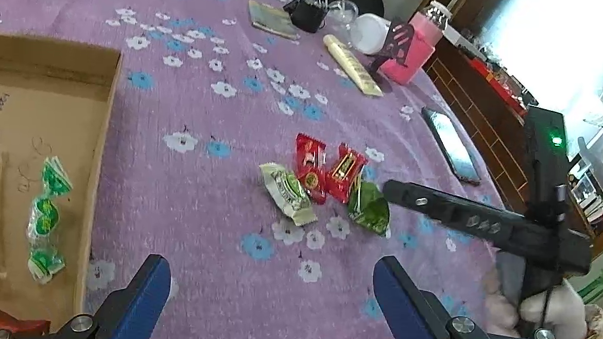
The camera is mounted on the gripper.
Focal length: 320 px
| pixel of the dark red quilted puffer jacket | not found |
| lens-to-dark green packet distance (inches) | 10.4 |
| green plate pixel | not in frame |
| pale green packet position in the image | column 288, row 188 |
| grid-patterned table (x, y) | not in this picture |
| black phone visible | yep |
